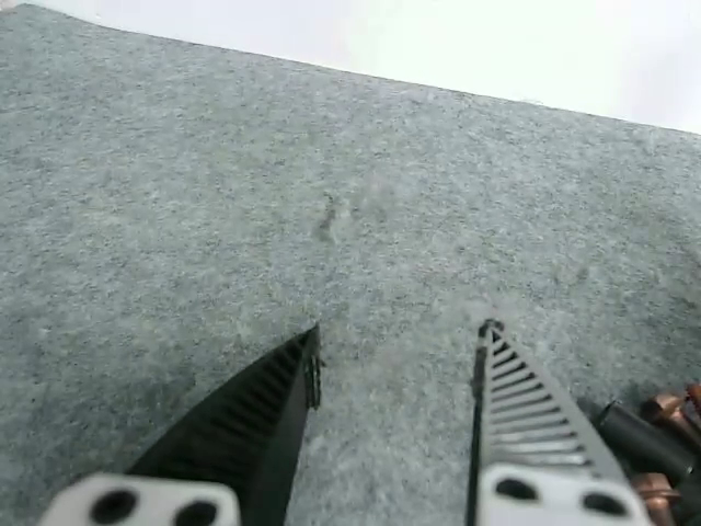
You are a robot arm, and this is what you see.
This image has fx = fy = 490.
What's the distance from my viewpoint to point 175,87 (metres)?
I'd estimate 0.395 metres.

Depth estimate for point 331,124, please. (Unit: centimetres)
Maybe 37.0 centimetres.

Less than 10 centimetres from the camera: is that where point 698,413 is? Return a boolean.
False

